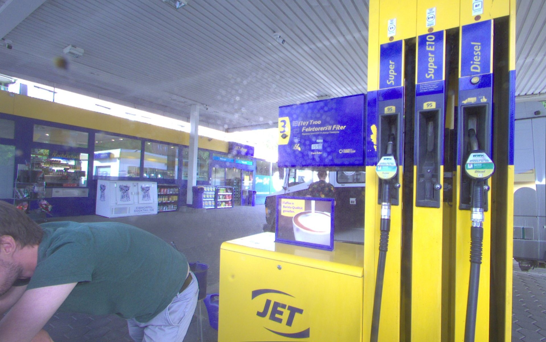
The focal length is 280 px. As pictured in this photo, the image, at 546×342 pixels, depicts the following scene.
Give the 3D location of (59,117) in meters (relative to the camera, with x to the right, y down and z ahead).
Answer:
(-6.79, -1.77, 8.84)

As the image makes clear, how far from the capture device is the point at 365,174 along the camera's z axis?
1313 mm

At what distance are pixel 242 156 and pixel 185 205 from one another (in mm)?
4853

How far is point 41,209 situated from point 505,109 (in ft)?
32.5

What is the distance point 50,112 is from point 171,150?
21.1 feet

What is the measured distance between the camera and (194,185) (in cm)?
1223

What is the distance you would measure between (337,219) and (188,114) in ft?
36.6

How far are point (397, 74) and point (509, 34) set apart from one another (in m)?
0.39

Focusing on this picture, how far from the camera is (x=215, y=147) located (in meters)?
14.6

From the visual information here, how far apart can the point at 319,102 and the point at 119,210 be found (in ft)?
32.9

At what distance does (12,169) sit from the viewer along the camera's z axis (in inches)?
317

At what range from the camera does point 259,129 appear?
1640cm

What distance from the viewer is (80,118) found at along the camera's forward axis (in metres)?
9.32

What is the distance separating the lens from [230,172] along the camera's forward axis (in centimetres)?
2320

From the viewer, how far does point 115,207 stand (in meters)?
9.48

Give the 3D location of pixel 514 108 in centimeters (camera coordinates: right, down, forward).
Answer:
(93, -25, 107)

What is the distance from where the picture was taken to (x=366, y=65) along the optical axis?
1.18 m

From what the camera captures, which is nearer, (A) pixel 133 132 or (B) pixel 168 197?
(A) pixel 133 132

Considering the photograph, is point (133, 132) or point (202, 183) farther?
point (202, 183)

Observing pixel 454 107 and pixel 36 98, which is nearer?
pixel 454 107

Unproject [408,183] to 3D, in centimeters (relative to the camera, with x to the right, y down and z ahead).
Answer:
(54, 3, 111)

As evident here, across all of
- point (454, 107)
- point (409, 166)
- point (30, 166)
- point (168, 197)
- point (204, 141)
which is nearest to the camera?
point (454, 107)

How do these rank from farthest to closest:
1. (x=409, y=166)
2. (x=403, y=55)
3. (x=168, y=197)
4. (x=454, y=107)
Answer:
(x=168, y=197) > (x=403, y=55) > (x=409, y=166) > (x=454, y=107)
